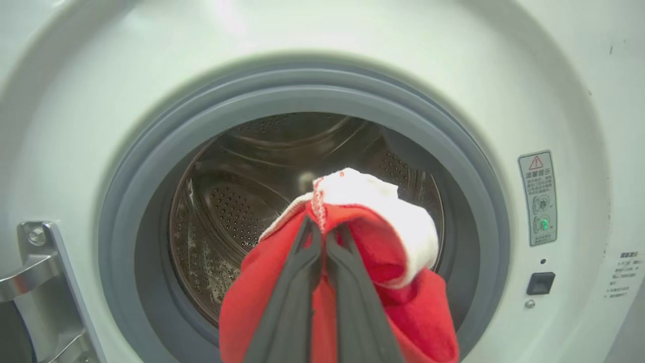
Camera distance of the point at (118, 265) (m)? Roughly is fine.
It's 0.19 m away.

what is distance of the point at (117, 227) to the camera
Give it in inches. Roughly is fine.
It's about 7 in away.

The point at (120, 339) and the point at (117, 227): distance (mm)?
approx 110 mm

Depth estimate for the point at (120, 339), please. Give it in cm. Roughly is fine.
Maybe 21 cm.

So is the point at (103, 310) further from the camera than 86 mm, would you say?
yes

